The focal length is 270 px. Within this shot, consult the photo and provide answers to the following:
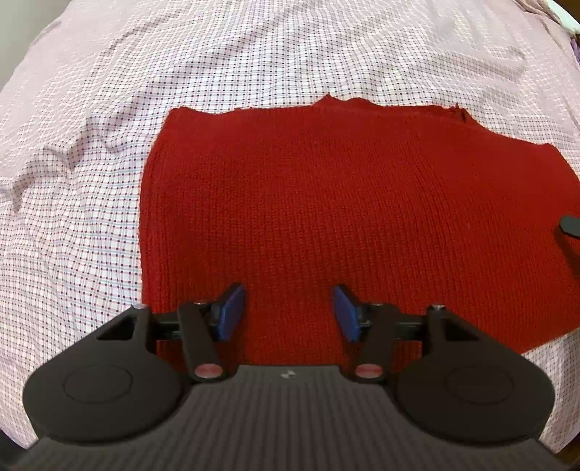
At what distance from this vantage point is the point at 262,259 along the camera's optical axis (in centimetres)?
15.4

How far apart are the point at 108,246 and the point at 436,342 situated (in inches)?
9.31

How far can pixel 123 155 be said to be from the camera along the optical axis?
0.217 m

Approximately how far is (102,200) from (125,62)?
0.678 feet

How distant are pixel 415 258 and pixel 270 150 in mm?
128

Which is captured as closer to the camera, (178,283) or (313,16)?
(178,283)

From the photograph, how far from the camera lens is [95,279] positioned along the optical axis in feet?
0.607

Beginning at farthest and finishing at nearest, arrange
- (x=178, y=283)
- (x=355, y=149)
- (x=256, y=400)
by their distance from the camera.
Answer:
1. (x=355, y=149)
2. (x=178, y=283)
3. (x=256, y=400)

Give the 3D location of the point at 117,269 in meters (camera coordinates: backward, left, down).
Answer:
(-0.188, 0.144, 0.032)

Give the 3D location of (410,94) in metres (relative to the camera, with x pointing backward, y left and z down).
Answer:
(-0.244, -0.128, -0.147)

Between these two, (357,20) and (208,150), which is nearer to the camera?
(208,150)

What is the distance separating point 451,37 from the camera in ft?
0.920

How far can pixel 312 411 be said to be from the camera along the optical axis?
0.048 meters

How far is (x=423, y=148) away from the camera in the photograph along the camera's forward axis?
0.671 feet

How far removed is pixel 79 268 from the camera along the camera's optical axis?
0.608ft

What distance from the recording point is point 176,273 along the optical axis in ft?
0.479

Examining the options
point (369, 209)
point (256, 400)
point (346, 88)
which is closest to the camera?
point (256, 400)

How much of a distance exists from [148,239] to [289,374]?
0.445ft

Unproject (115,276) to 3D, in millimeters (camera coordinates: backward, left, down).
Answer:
(-187, 146, 38)

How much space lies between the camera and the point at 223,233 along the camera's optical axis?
0.529ft

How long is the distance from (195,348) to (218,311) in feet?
0.108

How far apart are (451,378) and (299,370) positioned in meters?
0.040

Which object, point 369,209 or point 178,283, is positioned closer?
point 178,283
